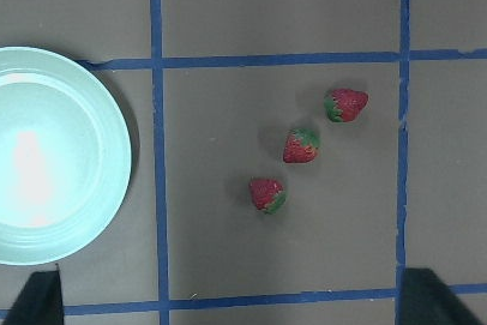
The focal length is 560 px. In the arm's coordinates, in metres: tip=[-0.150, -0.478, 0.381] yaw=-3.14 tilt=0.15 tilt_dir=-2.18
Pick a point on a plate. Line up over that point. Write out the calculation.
Plate: pixel (20, 154)
Where the gripper would land: (176, 154)
Gap right in the picture ≈ -0.144 m
Gap up in the picture ≈ 0.003 m
Picture right, in the arm's axes = (cos(yaw), sin(yaw)) = (cos(-3.14), sin(-3.14)) = (-1.000, -0.002)
Picture up, in the arm's axes = (-sin(yaw), cos(yaw)) = (0.002, -1.000)
Move = gap right × picture right + gap up × picture up = -0.144 × (-1.000, -0.002) + 0.003 × (0.002, -1.000) = (0.144, -0.003) m
New position = tip + move = (-0.150, -0.478) + (0.144, -0.003) = (-0.006, -0.481) m
Distance to move = √(0.144² + (-0.003)²) = 0.144 m
Lined up to begin with (within 0.02 m)? 0.144 ≥ 0.02, so no
